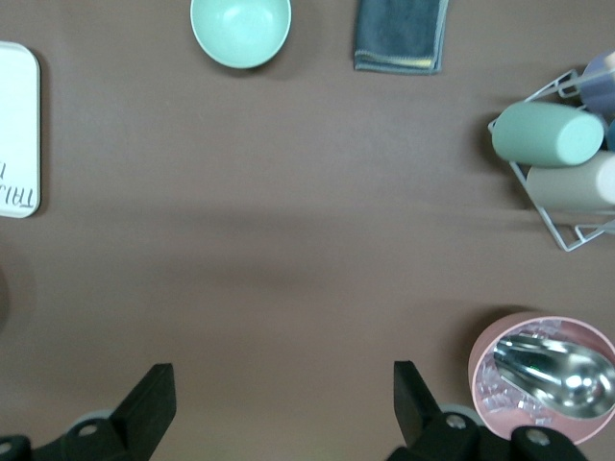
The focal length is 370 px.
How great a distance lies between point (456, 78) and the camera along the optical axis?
535 mm

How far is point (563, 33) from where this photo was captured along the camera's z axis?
51.6 cm

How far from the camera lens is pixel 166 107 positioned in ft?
1.87

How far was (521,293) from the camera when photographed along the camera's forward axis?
1.891ft

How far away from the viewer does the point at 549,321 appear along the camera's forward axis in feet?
1.72

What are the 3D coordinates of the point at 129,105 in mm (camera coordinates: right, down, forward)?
(-280, -197, 572)

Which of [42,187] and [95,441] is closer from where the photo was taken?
[95,441]

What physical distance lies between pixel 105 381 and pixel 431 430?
0.70 m

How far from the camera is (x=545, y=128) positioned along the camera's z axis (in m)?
0.41

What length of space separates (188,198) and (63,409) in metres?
0.46

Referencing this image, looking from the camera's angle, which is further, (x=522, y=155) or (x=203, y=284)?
(x=203, y=284)

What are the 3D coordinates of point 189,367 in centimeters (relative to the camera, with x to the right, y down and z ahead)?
(-20.5, 23.2, 63.3)

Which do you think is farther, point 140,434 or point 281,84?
point 281,84

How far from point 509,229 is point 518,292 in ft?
0.34

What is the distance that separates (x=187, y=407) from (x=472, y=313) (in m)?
0.51

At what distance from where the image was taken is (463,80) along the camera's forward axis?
535 millimetres

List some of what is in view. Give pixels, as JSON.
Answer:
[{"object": "pink cup", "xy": [517, 421]}]

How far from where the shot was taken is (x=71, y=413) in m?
0.66
